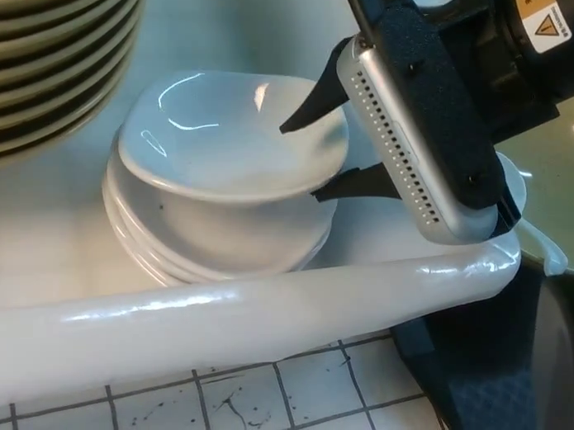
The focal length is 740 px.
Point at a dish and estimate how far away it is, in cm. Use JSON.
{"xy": [204, 148], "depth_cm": 42.8}
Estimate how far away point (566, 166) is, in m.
0.607
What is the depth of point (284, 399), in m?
0.443
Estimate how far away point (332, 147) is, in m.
0.419
